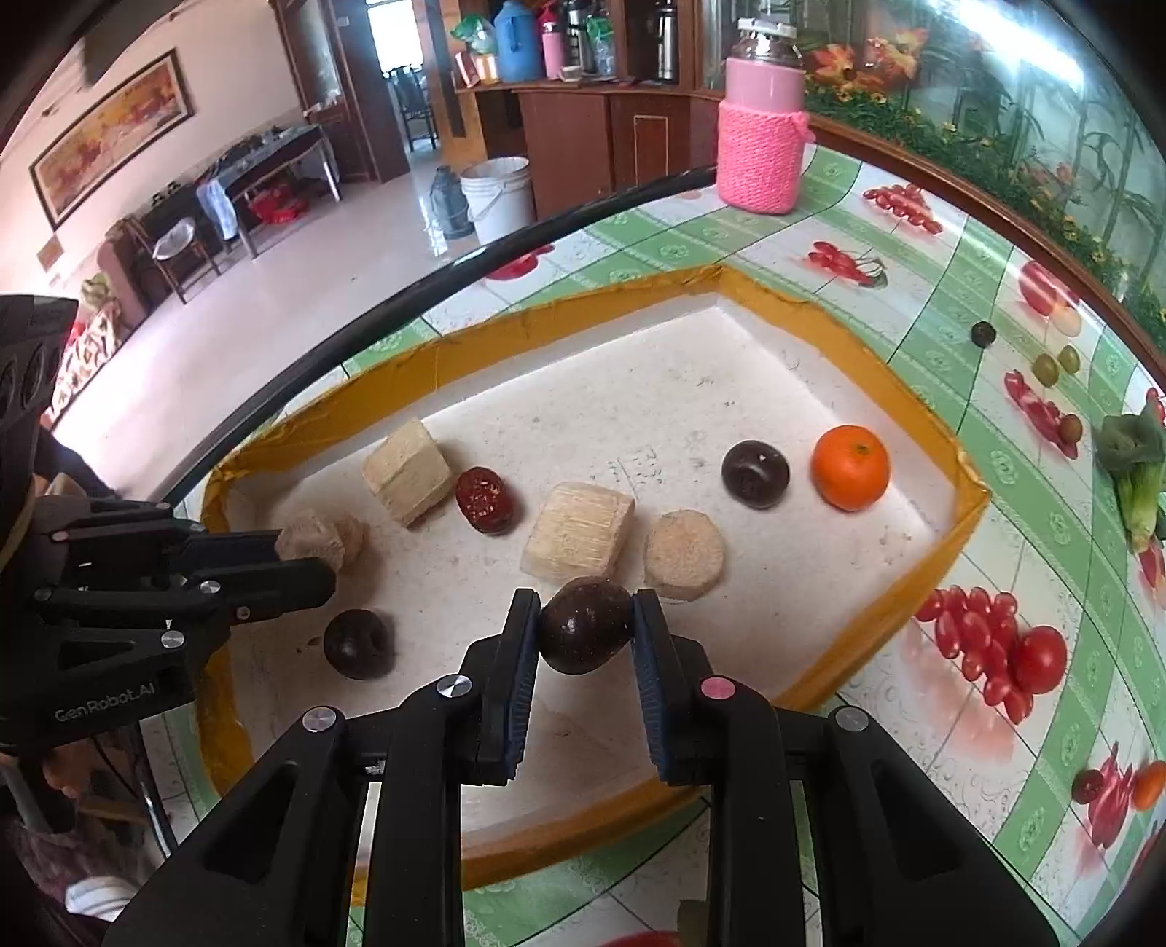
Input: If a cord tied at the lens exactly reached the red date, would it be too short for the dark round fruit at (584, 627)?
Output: no
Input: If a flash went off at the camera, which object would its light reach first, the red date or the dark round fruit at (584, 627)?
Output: the dark round fruit
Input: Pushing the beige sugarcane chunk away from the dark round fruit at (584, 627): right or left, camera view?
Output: left
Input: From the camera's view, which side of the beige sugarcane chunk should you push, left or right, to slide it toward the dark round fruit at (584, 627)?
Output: left
